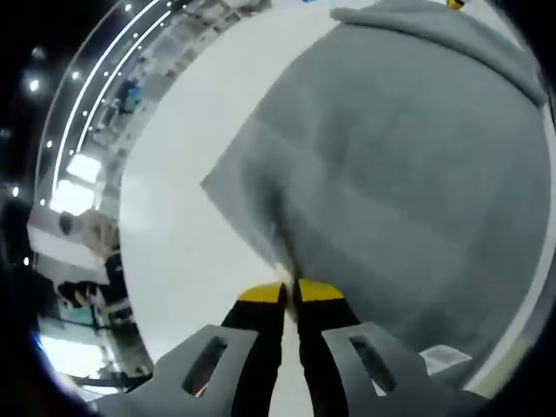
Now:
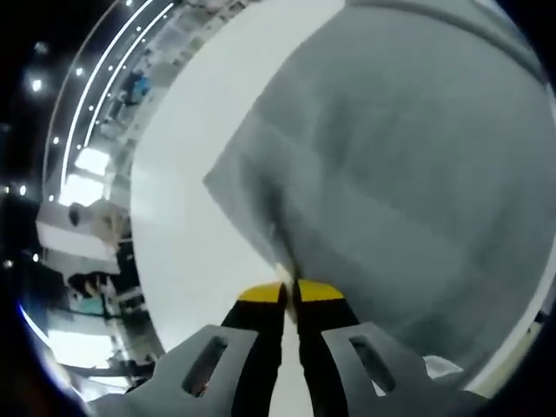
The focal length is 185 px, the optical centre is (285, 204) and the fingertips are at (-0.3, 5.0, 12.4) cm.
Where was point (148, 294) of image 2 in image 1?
[135, 306]
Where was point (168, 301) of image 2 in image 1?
[157, 311]
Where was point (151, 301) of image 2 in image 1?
[140, 313]
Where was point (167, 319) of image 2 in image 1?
[154, 330]
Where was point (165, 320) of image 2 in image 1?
[153, 331]
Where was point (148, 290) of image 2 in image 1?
[136, 302]
